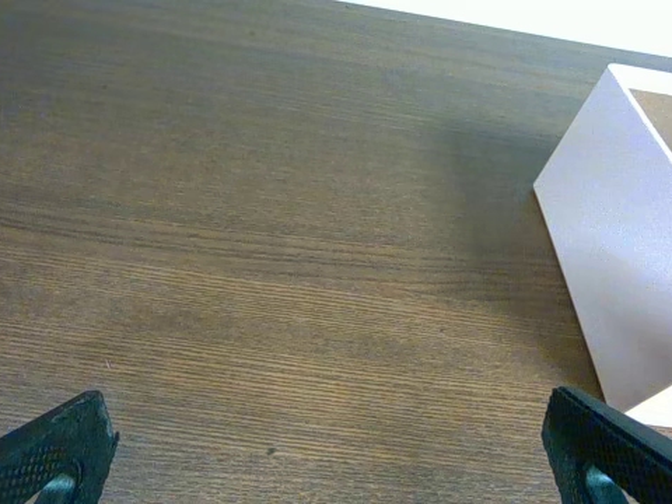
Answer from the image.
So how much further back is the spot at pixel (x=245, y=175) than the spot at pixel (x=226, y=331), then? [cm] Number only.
8.0

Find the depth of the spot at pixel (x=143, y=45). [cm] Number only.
41.8

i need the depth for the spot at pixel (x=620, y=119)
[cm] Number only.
26.2

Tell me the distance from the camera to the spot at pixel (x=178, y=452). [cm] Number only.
20.2

